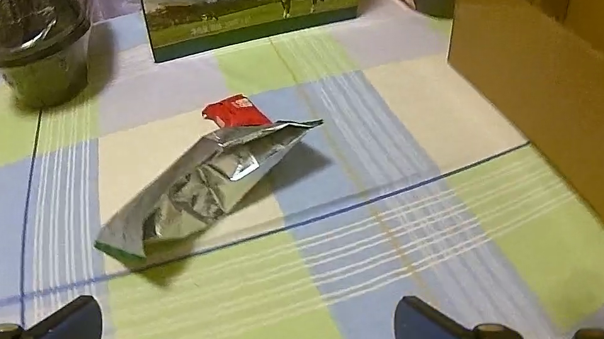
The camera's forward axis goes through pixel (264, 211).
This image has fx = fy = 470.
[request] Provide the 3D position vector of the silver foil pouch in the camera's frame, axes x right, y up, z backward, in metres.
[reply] [-0.032, 0.007, -0.355]
